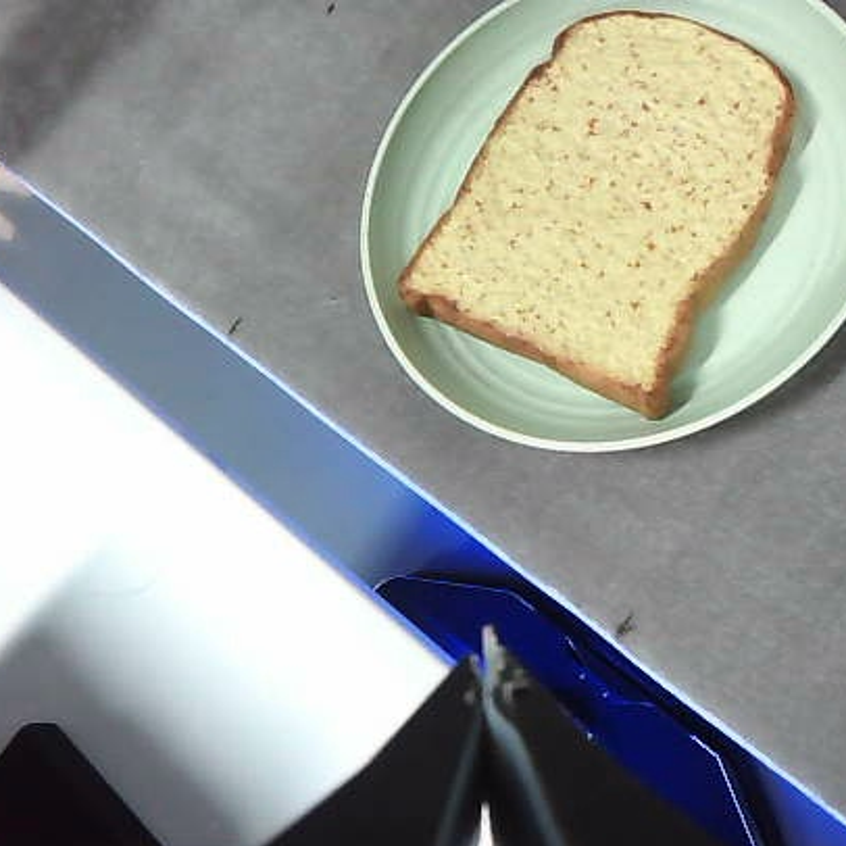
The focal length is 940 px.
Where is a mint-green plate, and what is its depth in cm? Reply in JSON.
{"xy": [828, 253], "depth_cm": 33.8}
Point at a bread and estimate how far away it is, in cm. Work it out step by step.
Position in the image: (609, 196)
Opposite edges: (490, 133), (742, 258)
Apparent size = sqrt((742 - 490)^2 + (258 - 133)^2) = 281 px
Real size: about 11.3 cm
Distance = focal length * real size / apparent size = 940 * 11.3 / 281 = 37.8 cm
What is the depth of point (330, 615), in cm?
37.2
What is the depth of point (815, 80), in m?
0.349
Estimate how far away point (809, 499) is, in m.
0.327
